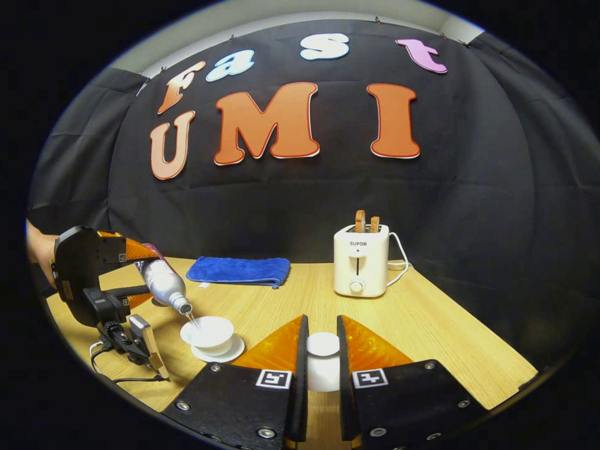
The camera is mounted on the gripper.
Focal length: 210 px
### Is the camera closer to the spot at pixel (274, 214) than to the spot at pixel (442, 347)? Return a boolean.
false

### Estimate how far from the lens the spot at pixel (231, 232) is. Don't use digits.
sixty-seven centimetres

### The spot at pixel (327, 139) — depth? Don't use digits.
fifty-three centimetres

